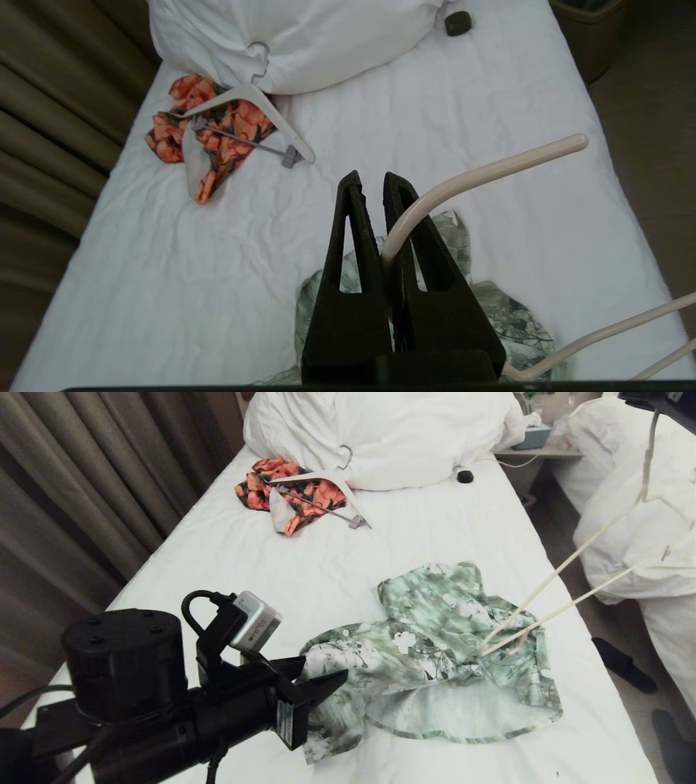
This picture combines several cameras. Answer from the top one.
Operator: Please verify whether the lens is less than 160cm from point 219,135. Write 1 for yes and 0 for no.
Robot: 1
Operator: Please verify whether the lens is less than 140cm from point 308,189. Write 1 for yes and 0 for no.
Robot: 1
Operator: Please verify whether the lens is less than 170cm from point 307,76. Write 1 for yes and 0 for no.
Robot: 1
